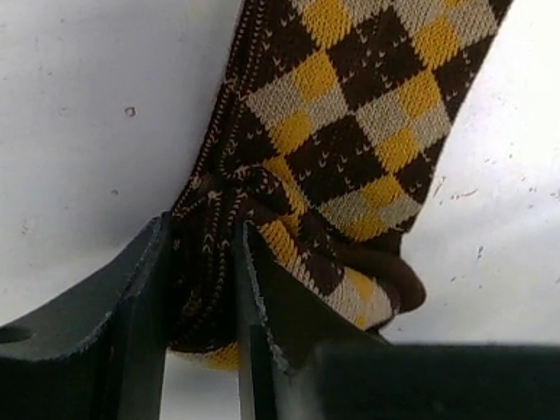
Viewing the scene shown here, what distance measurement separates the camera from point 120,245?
157 millimetres

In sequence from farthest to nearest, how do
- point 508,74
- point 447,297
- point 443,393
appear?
point 447,297, point 508,74, point 443,393

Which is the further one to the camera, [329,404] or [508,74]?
[508,74]

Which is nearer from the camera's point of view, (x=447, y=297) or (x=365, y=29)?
(x=365, y=29)

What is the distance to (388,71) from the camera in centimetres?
15.9

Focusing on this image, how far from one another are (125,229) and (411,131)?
0.09 metres

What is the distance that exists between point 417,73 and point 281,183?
0.05 metres

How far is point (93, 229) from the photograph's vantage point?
5.89 inches

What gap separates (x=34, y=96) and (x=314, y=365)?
0.351 ft

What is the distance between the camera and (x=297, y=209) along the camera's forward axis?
0.16 meters

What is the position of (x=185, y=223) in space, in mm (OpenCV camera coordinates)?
(-25, 4, 151)

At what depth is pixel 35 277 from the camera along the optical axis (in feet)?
0.49

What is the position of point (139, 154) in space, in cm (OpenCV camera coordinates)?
(-3.7, -1.5, 14.5)

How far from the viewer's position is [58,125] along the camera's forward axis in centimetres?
13.0

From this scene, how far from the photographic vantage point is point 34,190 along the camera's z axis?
0.14 metres

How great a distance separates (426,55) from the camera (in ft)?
0.53

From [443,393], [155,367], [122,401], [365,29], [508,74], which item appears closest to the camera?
[443,393]

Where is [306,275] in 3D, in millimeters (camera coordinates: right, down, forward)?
(7, 18, 160)

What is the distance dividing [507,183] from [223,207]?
13.5 cm

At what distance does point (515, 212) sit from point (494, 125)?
5.2 centimetres

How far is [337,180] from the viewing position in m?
0.17

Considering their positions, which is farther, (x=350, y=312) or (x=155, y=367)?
(x=350, y=312)

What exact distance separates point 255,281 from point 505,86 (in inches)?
5.54
